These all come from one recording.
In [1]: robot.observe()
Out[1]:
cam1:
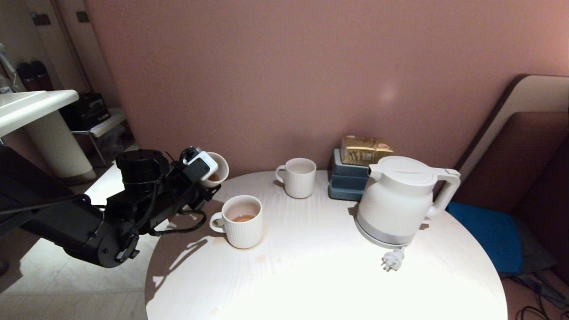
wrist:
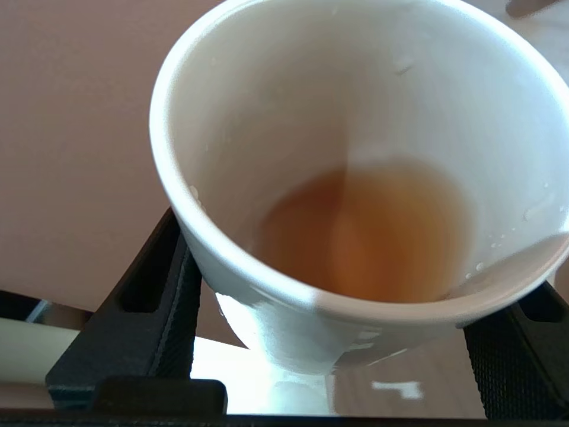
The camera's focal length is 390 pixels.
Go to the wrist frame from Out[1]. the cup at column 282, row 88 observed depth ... 5.0in
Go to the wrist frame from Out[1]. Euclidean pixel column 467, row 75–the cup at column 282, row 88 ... 2.2in
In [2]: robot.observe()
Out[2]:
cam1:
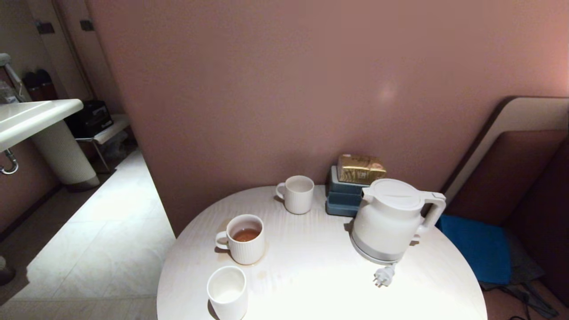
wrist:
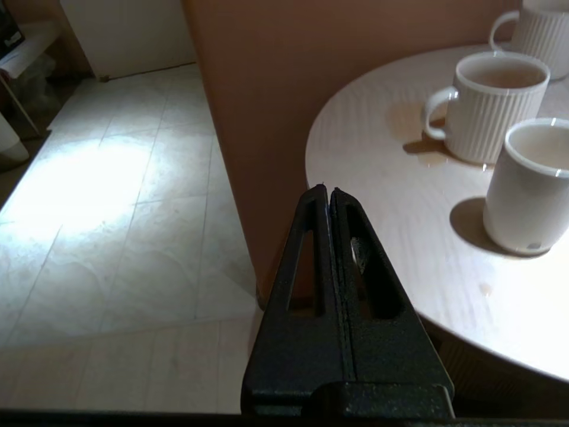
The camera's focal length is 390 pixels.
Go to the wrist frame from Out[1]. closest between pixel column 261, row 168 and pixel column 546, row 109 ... pixel column 546, row 109
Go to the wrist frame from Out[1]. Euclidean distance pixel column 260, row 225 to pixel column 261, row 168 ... 1.0in
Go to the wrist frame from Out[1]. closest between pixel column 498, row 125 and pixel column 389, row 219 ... pixel column 498, row 125
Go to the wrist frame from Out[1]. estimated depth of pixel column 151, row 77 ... 12.1in
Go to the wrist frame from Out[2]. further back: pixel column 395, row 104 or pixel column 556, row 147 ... pixel column 395, row 104
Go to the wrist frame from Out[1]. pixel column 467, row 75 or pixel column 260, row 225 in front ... pixel column 467, row 75
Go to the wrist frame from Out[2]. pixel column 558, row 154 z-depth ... 13.7in
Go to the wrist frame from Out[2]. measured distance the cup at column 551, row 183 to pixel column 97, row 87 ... 106.3in
